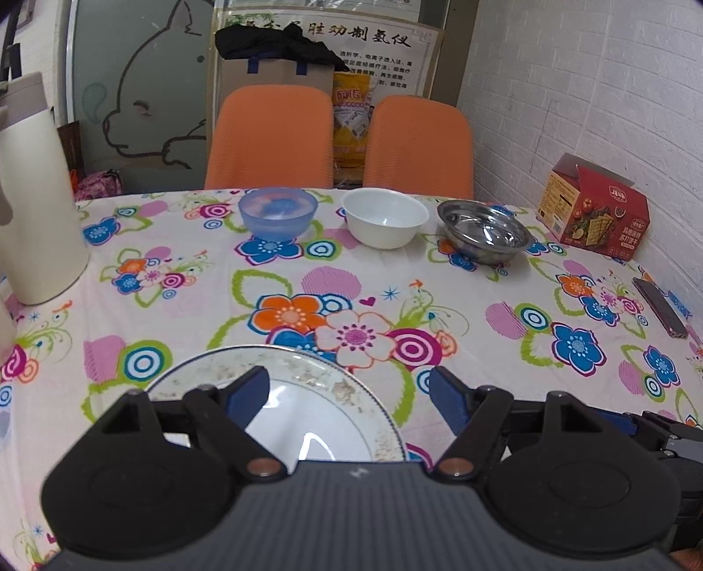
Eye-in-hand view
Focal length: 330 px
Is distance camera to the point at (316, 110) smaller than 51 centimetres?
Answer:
no
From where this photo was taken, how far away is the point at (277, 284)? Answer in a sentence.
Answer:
From where the picture was taken, the point at (277, 284) is about 34.3 centimetres away.
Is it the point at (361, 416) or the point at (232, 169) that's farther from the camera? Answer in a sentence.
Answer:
Of the point at (361, 416) and the point at (232, 169), the one with the larger depth is the point at (232, 169).
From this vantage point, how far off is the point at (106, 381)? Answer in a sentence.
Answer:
The camera is separated from the point at (106, 381) by 20.9 centimetres.
